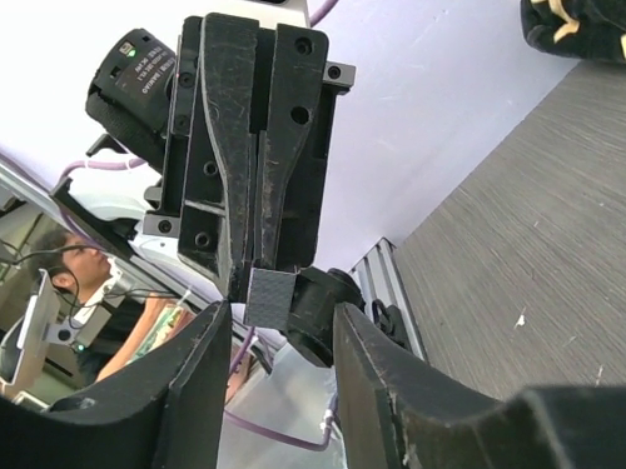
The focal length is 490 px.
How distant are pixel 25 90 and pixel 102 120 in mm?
553

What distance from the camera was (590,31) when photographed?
0.54 meters

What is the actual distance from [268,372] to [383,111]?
1.566 feet

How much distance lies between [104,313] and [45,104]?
0.39 metres

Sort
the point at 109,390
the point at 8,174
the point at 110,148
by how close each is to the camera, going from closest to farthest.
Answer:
1. the point at 109,390
2. the point at 110,148
3. the point at 8,174

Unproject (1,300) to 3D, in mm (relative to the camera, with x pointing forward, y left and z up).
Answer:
(2785, 1838, -391)

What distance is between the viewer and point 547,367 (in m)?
0.38

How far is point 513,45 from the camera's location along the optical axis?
701 millimetres

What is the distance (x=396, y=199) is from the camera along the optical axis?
79.7 cm

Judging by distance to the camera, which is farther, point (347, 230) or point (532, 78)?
point (347, 230)

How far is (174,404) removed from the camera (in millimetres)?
74

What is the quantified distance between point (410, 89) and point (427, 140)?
8.2cm

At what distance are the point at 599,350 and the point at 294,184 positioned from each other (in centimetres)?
27.1

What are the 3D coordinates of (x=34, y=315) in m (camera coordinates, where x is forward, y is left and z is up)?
(0.724, 0.426, -0.124)

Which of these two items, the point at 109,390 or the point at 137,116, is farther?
the point at 137,116

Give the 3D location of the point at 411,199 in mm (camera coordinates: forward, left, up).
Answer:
(796, -156, 55)

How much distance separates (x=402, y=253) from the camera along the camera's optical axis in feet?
2.40

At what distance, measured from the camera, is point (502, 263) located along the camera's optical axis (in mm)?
513

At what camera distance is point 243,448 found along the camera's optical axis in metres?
0.74

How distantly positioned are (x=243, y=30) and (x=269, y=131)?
48mm

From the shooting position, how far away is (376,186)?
0.79 m

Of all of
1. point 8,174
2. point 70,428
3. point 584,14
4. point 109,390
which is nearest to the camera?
point 70,428
